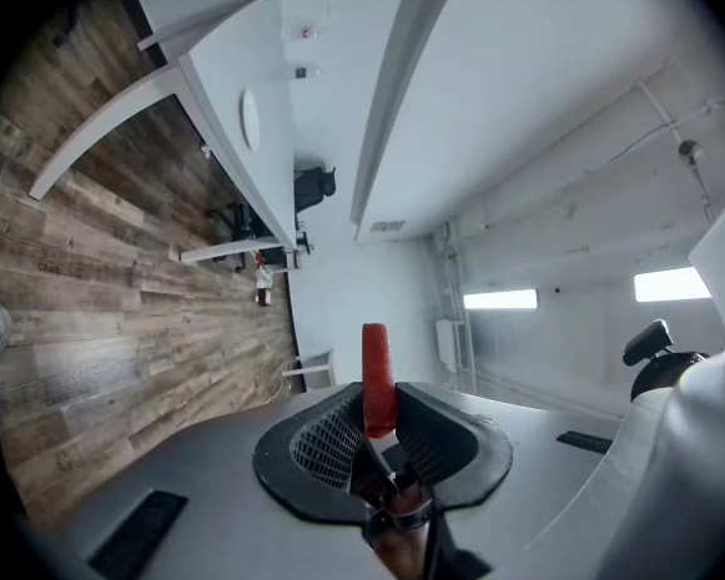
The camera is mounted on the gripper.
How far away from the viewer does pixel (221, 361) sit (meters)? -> 1.193
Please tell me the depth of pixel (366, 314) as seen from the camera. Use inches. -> 138.6
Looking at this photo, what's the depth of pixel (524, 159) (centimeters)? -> 133.7
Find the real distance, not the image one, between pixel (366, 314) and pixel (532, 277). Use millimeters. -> 2707
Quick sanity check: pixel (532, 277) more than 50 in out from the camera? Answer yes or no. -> Yes.
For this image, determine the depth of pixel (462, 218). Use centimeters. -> 269.4
